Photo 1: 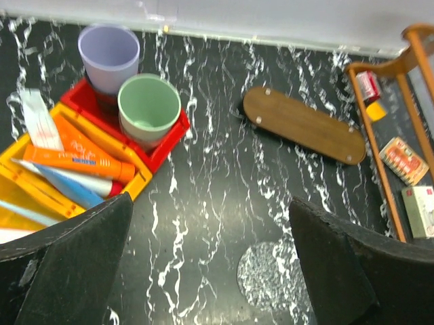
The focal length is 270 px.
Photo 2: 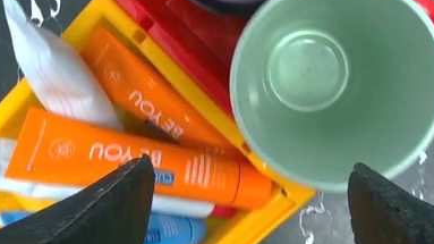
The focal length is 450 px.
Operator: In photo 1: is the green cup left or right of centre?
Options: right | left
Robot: left
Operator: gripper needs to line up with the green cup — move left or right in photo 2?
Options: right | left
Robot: right
